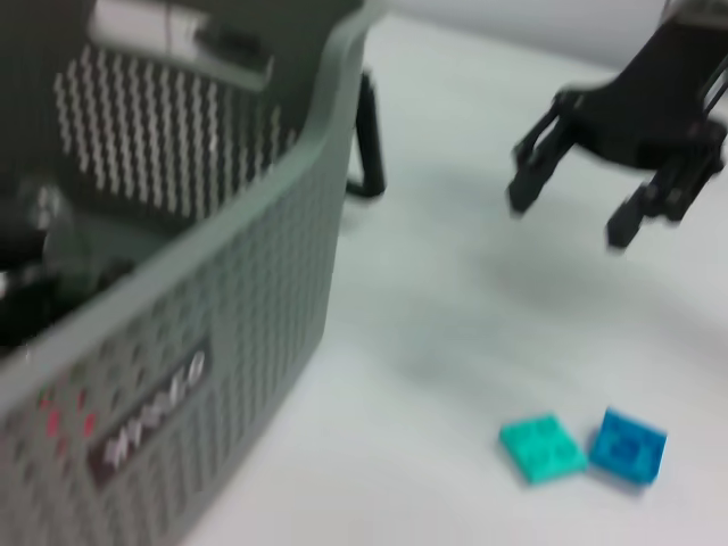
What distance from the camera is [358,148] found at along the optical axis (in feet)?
1.50

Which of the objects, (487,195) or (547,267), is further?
(487,195)

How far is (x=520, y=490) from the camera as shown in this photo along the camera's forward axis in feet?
1.09

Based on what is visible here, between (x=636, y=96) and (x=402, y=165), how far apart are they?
0.770 ft

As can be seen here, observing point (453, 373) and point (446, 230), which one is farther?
point (446, 230)

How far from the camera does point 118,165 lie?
421mm

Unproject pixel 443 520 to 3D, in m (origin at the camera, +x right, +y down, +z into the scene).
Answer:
(0.039, 0.110, 0.316)

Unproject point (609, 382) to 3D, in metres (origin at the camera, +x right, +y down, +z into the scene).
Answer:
(0.143, 0.060, 0.396)

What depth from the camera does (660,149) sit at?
0.35 m

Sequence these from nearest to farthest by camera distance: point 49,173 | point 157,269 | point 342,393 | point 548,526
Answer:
point 157,269 < point 548,526 < point 342,393 < point 49,173

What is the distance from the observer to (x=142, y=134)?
0.40 metres

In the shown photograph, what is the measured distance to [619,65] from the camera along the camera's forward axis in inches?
33.41

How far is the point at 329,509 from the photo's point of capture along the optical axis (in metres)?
0.31

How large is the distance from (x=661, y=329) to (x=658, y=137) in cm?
14.6

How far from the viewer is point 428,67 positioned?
0.75 metres

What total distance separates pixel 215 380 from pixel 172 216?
203 millimetres

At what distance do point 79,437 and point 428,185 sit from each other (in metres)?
0.40
